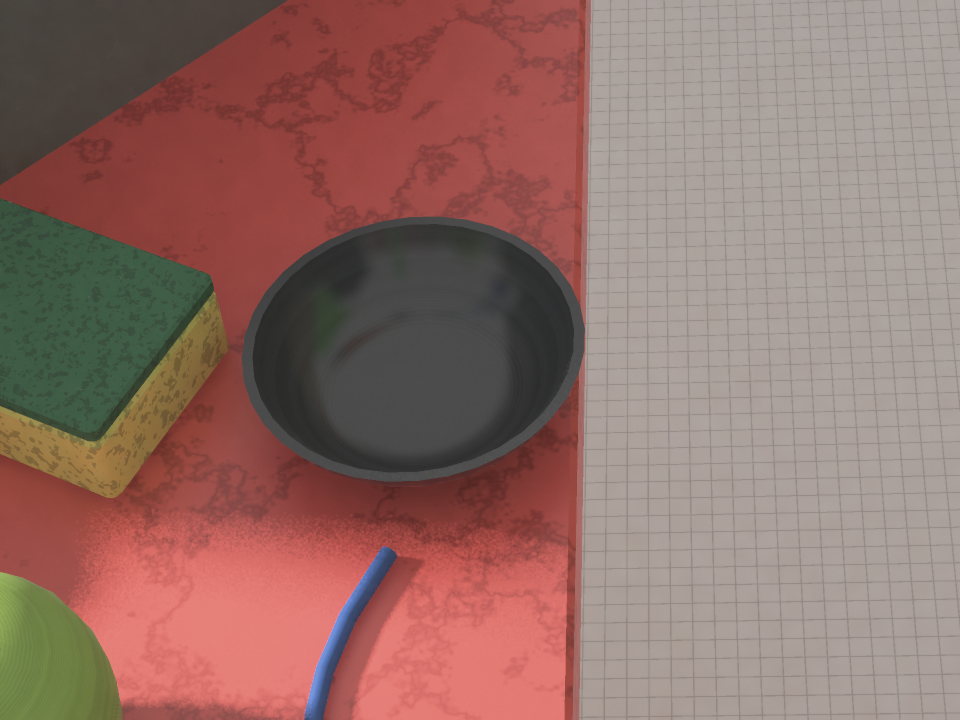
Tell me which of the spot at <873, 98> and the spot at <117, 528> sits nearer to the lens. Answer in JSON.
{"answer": "spot at <117, 528>"}
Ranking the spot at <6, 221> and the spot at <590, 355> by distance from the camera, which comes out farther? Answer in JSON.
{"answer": "spot at <590, 355>"}
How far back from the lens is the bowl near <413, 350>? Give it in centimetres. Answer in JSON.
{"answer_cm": 72.1}
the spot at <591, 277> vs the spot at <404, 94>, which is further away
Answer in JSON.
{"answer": "spot at <591, 277>"}
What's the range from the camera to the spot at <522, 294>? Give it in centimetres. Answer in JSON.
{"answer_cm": 71.6}
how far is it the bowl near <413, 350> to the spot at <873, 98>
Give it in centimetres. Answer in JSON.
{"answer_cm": 115.3}
